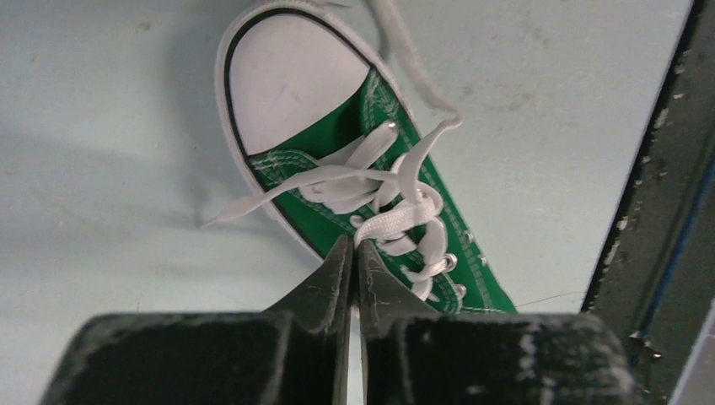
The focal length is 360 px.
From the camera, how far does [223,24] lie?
0.609 feet

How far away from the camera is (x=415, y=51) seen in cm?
20.9

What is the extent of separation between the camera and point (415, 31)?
8.14 inches

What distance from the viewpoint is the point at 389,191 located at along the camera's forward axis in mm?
163

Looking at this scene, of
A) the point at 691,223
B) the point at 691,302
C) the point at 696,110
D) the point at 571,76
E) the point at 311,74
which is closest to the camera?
the point at 311,74

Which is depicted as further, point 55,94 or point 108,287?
point 108,287

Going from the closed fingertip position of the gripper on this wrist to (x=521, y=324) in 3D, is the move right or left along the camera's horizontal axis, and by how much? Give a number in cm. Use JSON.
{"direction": "right", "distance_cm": 1.8}

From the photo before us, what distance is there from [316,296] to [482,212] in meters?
0.18

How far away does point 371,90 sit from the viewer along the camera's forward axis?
0.17m

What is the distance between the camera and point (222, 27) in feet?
0.61

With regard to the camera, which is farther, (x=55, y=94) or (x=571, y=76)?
(x=571, y=76)

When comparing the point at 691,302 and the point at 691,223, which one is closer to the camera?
the point at 691,223

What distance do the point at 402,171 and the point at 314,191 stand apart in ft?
0.13

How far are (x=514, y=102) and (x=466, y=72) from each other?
0.127 feet

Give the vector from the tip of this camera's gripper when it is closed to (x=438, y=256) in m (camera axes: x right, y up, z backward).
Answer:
(0.038, -0.007, -0.018)

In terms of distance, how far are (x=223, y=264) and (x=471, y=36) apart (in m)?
0.20

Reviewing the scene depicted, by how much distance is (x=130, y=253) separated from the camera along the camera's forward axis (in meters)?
0.20

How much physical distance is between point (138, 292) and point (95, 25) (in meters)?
0.14

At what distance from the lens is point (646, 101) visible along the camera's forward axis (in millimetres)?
249

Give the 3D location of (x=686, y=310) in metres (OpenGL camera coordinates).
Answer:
(0.273, -0.090, -0.300)

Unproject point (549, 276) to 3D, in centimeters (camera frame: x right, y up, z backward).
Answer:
(14.1, -5.4, -26.8)

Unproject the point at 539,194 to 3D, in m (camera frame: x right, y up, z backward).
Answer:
(0.124, 0.006, -0.250)

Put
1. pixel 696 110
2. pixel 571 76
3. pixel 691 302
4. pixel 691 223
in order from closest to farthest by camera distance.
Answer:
pixel 571 76 < pixel 696 110 < pixel 691 223 < pixel 691 302

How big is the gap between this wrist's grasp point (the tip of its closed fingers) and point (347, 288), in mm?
57

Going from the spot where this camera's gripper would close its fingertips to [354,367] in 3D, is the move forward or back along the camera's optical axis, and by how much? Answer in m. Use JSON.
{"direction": "back", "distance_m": 0.066}

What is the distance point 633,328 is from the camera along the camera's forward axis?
11.57 inches

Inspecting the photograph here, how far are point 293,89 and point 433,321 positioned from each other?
145 millimetres
